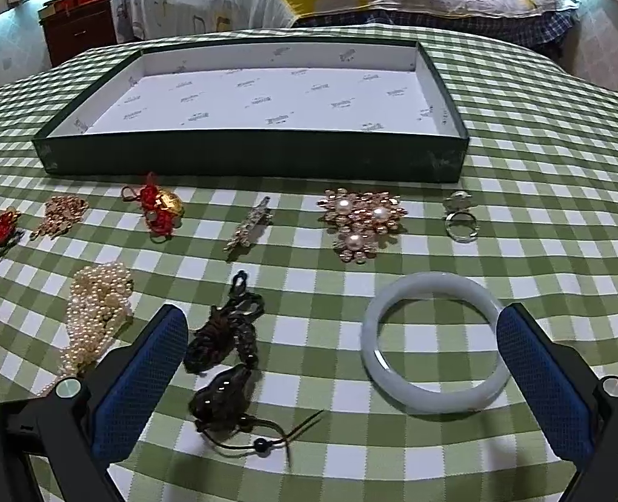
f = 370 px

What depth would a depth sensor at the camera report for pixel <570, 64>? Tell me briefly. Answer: 49.5 inches from the camera.
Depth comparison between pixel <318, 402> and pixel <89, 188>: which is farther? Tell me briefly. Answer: Pixel <89, 188> is further.
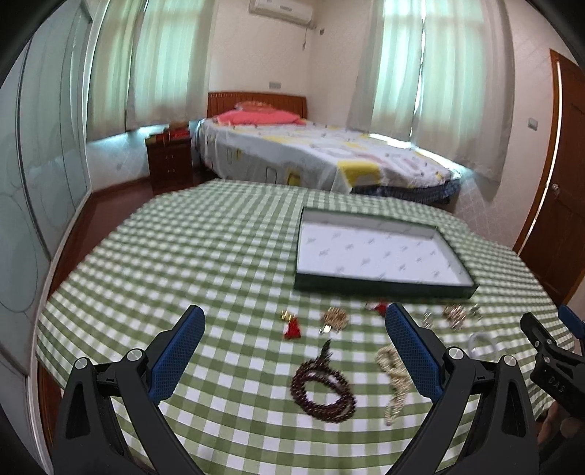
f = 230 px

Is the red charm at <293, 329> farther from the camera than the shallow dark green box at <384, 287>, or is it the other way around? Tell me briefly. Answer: The shallow dark green box is farther.
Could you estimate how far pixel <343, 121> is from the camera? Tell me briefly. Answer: 91.5 inches or so.
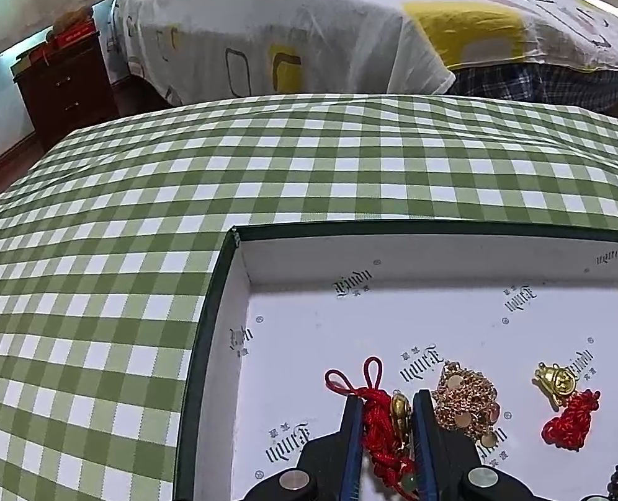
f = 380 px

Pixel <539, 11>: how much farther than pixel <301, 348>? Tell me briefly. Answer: 16.3 inches more distance.
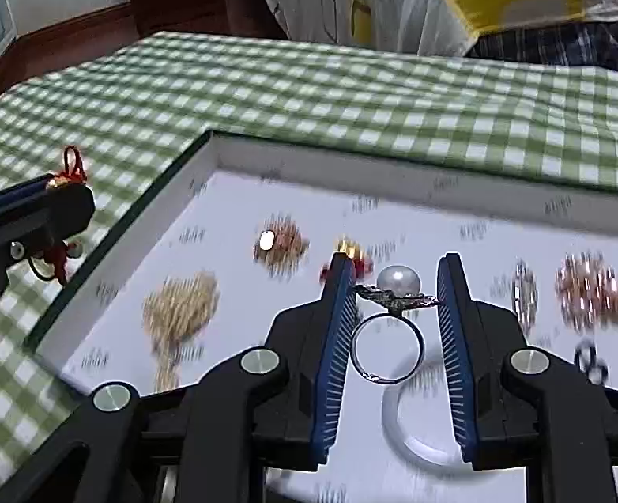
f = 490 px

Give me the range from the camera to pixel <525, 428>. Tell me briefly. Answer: About 2.6 inches from the camera.
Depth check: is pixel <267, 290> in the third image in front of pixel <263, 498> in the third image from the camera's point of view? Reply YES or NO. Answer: NO
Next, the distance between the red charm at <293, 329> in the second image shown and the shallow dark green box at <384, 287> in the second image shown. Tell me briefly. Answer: They're about 5.8 inches apart.
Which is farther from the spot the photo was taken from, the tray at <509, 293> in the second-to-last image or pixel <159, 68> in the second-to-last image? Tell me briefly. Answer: Pixel <159, 68> in the second-to-last image, it's more distant.
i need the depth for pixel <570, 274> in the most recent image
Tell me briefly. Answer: 9.5 inches, roughly.
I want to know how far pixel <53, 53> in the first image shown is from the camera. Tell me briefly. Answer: Its depth is about 62.7 inches.
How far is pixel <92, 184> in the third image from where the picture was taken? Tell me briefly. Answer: 10.6 inches, roughly.
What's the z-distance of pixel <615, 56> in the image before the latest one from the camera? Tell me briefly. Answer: Estimated at 25.3 inches.
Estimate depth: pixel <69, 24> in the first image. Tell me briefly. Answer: Estimated at 60.6 inches.
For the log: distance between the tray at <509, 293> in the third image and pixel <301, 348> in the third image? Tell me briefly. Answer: The distance is about 3.8 inches.
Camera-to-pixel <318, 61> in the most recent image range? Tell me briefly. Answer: Maybe 19.3 inches.
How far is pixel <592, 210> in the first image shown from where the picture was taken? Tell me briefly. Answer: Estimated at 8.2 inches.
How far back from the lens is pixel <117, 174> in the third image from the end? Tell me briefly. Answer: Looks like 70.5 inches.
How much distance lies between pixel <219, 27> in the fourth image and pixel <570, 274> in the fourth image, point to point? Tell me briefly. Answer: 80.5 inches or so.
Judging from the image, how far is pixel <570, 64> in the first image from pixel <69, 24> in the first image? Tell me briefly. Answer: That's roughly 106.1 inches.
